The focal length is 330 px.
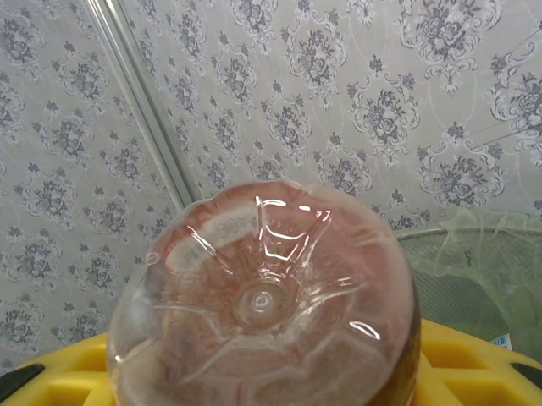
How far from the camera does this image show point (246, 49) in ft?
1.191

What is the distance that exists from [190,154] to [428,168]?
370 millimetres

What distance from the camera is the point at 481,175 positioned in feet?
0.894

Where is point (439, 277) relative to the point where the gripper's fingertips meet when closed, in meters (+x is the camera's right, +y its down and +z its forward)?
(0.128, 0.021, 0.160)

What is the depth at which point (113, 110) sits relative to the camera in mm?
497

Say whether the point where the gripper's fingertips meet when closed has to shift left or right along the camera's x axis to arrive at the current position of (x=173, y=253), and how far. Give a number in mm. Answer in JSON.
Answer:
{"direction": "left", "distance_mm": 21}

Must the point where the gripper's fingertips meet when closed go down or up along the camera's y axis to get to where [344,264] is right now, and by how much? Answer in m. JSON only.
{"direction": "up", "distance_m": 0.024}

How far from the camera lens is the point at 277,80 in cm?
35.8

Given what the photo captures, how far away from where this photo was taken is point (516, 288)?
0.229 meters

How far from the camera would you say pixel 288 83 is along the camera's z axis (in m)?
0.351

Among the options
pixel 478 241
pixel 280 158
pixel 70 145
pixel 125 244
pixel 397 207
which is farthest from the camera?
pixel 125 244

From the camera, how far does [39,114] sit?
0.432 m

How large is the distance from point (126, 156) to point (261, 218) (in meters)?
0.506

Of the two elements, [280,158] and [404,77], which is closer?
[404,77]

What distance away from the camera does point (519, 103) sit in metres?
0.233

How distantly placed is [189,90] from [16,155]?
0.774 ft

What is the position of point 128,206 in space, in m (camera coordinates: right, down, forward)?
(-0.229, 0.005, 0.525)

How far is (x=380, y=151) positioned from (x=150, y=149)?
1.243 feet

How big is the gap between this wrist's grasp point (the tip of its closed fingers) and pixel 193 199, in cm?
51.3

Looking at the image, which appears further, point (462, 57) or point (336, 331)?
point (462, 57)

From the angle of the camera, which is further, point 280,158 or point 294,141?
point 280,158

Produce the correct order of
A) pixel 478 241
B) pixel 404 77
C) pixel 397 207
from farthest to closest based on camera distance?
pixel 397 207 → pixel 404 77 → pixel 478 241

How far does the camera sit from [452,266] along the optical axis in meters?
0.246

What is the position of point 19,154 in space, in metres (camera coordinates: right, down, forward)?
(-0.325, -0.063, 0.420)

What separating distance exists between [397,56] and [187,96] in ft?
0.998

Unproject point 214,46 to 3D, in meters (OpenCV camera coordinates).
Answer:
(-0.068, -0.186, 0.391)

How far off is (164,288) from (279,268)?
2.3 centimetres
